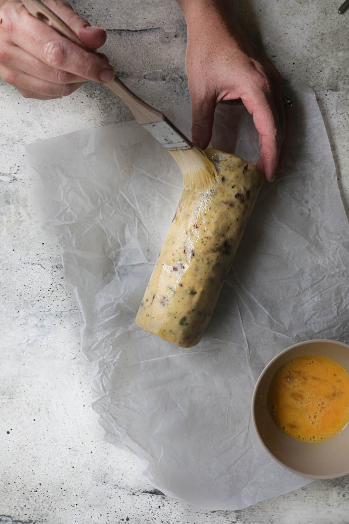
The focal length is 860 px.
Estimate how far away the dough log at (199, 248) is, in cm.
74.0
